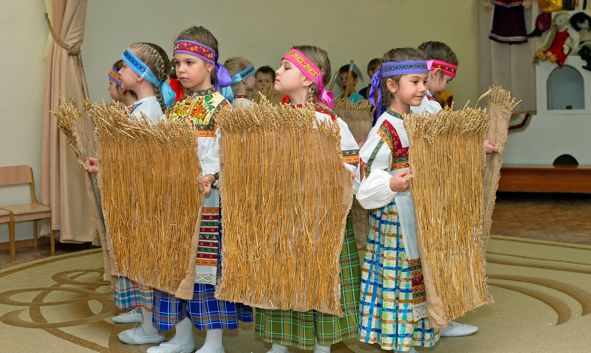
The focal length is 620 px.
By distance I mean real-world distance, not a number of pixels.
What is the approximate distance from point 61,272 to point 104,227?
5.55 ft

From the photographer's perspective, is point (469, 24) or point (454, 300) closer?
point (454, 300)

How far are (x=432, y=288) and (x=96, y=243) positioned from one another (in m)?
2.51

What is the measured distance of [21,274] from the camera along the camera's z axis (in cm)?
417

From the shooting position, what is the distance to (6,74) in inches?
197

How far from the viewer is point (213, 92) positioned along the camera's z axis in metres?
2.71

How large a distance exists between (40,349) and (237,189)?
1285 millimetres

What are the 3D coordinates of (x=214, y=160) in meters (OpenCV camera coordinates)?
(-0.33, -0.07, 2.53)

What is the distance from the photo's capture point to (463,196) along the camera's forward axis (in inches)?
94.3

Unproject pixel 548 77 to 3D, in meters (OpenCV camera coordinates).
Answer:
(3.10, -1.22, 7.62)

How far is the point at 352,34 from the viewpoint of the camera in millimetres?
7643

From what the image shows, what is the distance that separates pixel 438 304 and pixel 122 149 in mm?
1386

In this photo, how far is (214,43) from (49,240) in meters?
3.25

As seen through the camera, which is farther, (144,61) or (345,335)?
(144,61)

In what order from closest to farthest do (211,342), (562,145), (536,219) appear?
(211,342), (536,219), (562,145)

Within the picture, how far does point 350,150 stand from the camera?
237 centimetres

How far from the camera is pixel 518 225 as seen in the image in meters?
5.74

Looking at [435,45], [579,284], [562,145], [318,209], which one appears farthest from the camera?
[562,145]

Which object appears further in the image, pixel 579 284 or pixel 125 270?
pixel 579 284

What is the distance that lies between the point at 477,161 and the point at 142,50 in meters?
1.58

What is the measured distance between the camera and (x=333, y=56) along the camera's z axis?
750cm

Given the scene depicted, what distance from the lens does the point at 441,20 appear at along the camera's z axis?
8.23m

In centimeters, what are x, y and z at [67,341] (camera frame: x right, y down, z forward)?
(-106, 77, 287)
